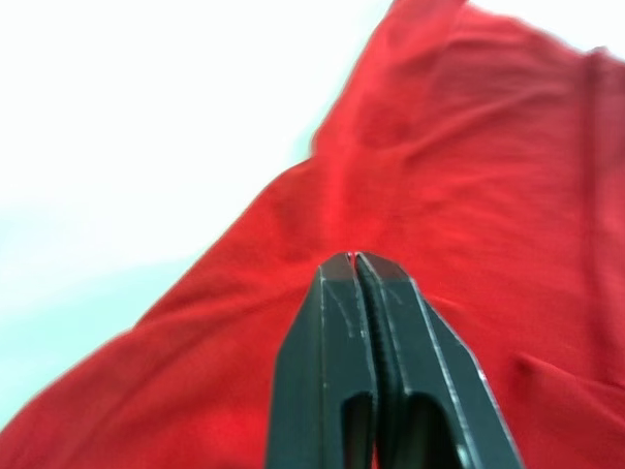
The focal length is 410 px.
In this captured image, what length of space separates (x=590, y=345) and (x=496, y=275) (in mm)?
43

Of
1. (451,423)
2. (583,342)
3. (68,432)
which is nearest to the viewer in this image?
(451,423)

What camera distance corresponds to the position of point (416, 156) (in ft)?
0.646

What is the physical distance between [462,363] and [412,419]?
0.012 m

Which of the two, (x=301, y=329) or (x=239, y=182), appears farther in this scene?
(x=239, y=182)

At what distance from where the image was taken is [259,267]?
0.461 ft

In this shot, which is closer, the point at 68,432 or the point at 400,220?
the point at 68,432

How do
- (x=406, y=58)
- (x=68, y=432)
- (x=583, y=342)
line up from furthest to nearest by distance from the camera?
(x=406, y=58) → (x=583, y=342) → (x=68, y=432)

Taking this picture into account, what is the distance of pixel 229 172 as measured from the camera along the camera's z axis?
0.183 m

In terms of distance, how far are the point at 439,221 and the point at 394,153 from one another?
0.129 ft

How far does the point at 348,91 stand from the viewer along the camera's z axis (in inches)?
8.83

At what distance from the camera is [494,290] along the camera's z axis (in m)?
0.167

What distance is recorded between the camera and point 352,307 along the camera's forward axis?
0.067 metres

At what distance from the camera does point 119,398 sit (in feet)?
0.378

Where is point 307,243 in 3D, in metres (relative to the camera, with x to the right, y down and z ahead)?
(-0.002, 0.003, 0.149)

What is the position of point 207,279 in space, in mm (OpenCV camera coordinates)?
(-36, 15, 138)

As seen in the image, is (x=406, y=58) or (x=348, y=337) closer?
(x=348, y=337)

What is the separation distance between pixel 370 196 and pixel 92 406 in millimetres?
125

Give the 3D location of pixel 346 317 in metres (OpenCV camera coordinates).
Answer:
(0.005, 0.013, 0.065)

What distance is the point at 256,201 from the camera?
175mm

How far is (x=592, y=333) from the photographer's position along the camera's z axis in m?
0.159

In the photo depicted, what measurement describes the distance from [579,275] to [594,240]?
0.081 ft

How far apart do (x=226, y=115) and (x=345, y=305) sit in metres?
0.158
